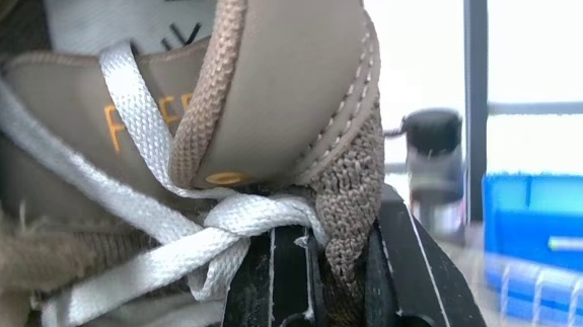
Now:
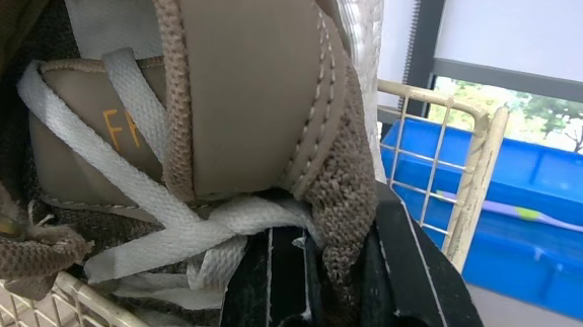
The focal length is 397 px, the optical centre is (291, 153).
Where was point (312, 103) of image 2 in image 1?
moved
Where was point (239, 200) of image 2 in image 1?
moved
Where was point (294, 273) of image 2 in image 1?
on the gripper
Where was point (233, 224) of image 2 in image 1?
moved
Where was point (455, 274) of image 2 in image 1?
on the gripper
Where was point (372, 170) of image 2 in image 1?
on the gripper
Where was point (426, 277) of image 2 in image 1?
on the gripper
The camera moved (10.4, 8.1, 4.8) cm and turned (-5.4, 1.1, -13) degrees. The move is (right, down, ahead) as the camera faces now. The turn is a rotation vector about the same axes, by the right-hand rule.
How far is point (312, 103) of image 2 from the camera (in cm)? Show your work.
Same point in image 1: it moved, so can't triangulate
Depth ≈ 6.3 cm
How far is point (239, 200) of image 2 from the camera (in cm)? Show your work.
Same point in image 1: it moved, so can't triangulate
Depth ≈ 7.3 cm
